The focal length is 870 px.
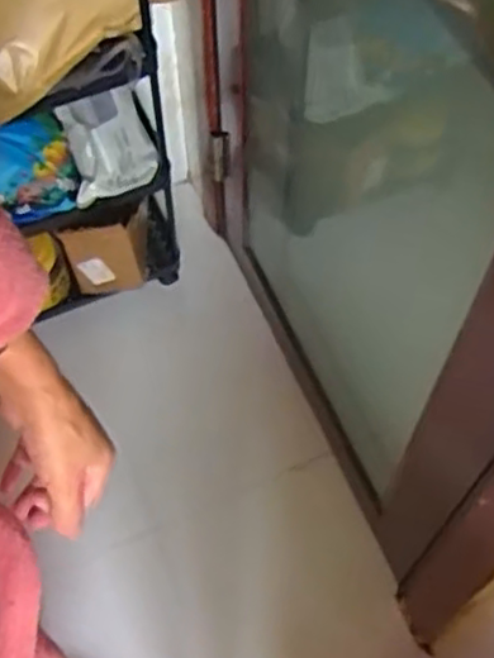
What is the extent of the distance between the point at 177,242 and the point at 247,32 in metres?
0.37

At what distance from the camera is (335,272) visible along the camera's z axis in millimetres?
1516

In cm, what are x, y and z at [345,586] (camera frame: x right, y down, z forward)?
(13.8, 36.5, 128.3)

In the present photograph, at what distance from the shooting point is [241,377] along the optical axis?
55.87 inches

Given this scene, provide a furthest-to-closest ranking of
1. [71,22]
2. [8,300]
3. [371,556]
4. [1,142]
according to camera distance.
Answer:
[371,556] → [1,142] → [71,22] → [8,300]

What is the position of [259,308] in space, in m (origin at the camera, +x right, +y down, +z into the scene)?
(0.019, -0.036, 1.461)

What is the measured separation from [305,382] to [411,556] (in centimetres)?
30.8

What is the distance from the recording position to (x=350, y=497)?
133.6cm

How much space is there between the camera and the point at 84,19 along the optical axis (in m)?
0.92

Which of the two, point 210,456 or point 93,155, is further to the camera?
point 210,456

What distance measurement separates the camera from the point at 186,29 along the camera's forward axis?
1194 mm

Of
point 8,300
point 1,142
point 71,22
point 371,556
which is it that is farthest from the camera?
point 371,556

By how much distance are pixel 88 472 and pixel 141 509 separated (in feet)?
2.50

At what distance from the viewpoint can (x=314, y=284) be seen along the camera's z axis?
1.54m

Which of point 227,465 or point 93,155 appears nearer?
point 93,155

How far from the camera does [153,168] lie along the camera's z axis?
1217mm

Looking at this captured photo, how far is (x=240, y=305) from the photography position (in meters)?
1.46

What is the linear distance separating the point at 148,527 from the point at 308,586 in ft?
0.82

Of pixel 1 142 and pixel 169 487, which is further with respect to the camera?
pixel 169 487

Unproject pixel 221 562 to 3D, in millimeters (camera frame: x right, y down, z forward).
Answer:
(-40, 343, 1315)

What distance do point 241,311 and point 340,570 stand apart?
432mm

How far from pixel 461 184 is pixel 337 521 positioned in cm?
54.5

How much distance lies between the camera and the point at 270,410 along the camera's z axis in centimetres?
140.5
